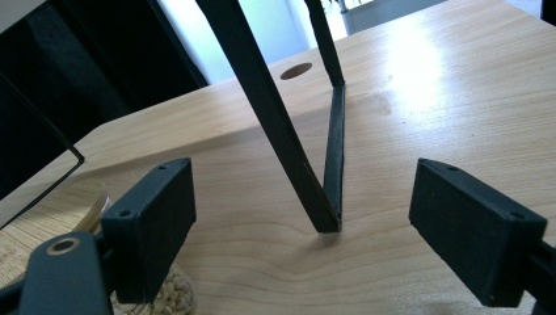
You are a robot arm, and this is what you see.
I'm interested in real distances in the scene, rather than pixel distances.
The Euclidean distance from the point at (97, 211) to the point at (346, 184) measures 13.8 centimetres.
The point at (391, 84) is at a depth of 26.7 centimetres.
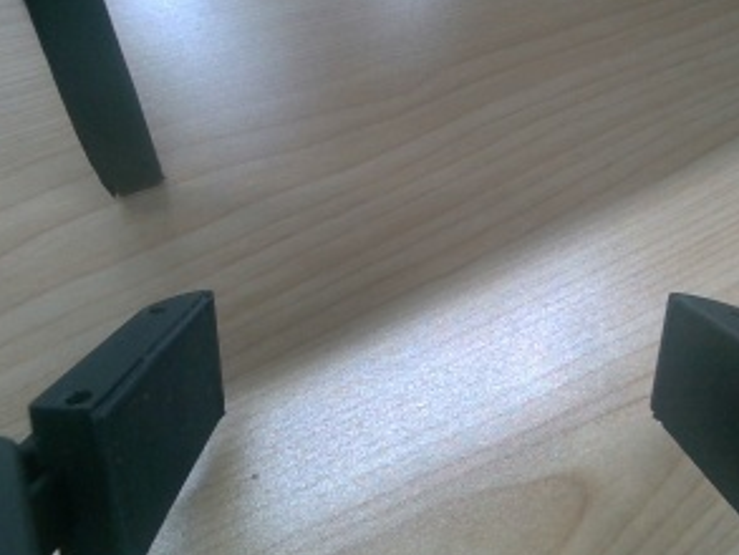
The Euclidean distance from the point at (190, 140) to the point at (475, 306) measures 9.7 centimetres.
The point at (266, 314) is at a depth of 12.9 centimetres.
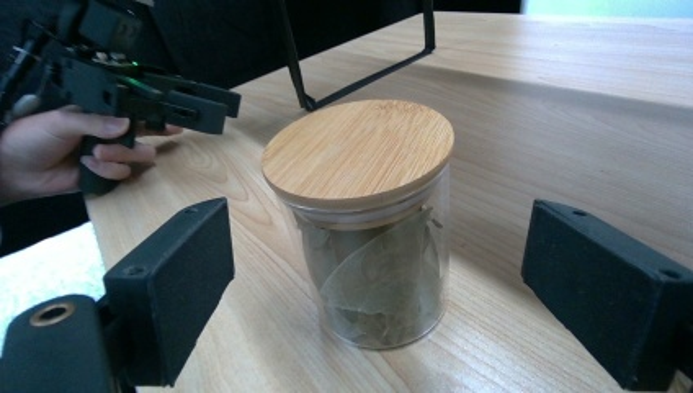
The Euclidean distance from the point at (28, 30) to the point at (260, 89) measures 23.7 centimetres.
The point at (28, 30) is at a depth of 25.2 centimetres.
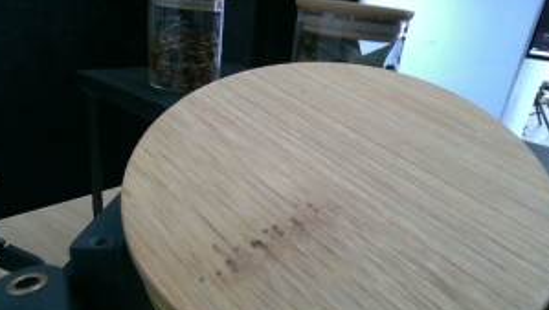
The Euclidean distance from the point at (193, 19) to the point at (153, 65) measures 5.4 centimetres.
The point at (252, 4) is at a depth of 162.6 centimetres.
